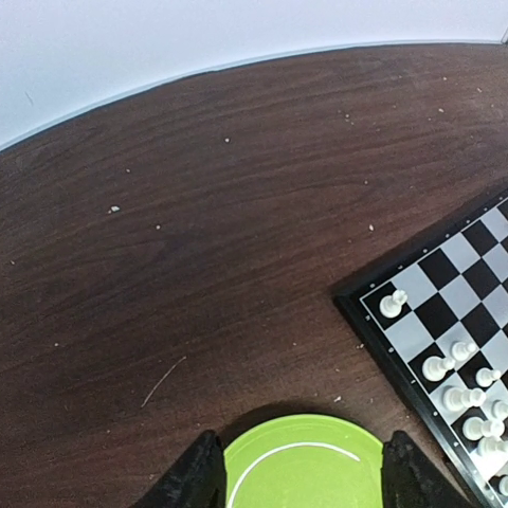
Is the board @ (477, 285) rightward of where the gripper currently is? -> yes
If I want the jaws centered on the green plate @ (302, 460) vertically in the wrist view, how far up or down do I go (millimetres)? Count down as positive. -> 144
From fingertips to the white pawn @ (435, 367), what's the distance (millimetres)? -> 192
